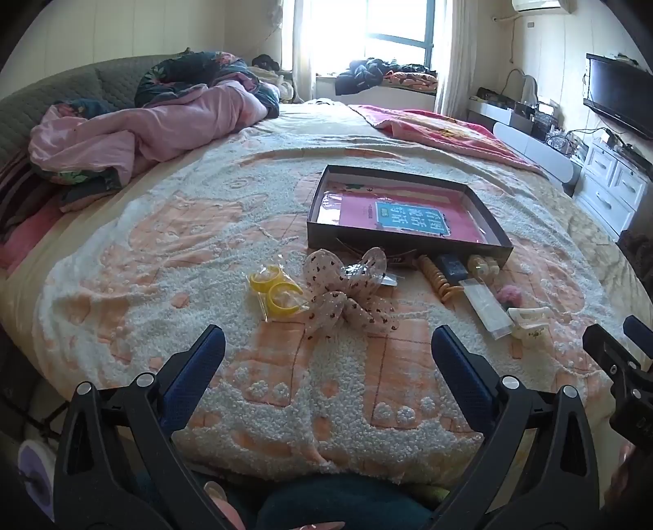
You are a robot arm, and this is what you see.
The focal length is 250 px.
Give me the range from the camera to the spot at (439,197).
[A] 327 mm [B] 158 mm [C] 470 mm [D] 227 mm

C

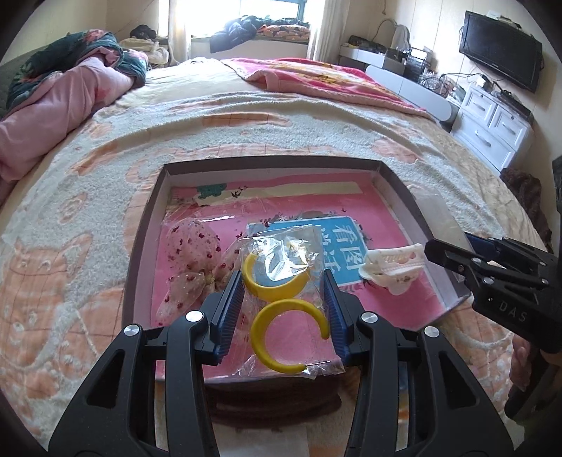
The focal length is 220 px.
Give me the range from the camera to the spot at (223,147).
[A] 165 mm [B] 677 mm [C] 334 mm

C

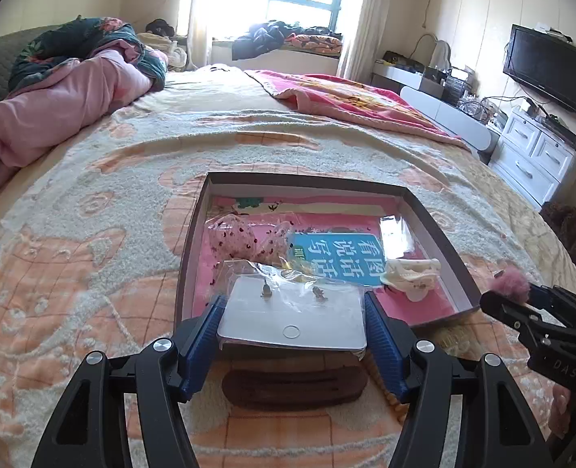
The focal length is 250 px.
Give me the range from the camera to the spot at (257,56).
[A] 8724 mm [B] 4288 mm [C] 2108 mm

C

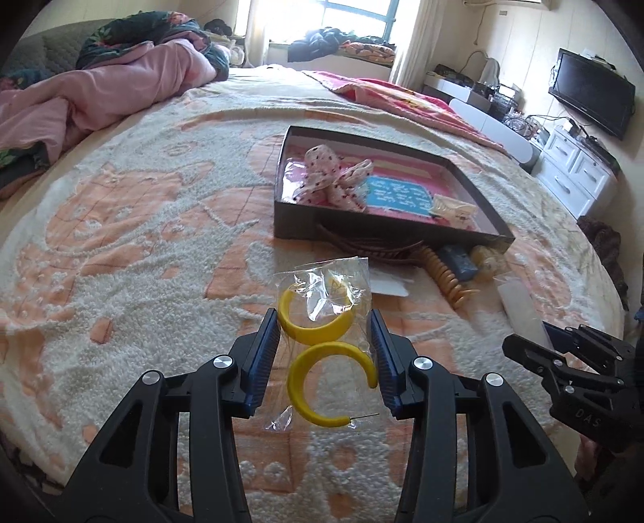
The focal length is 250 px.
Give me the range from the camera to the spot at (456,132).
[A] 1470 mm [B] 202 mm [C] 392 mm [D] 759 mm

D

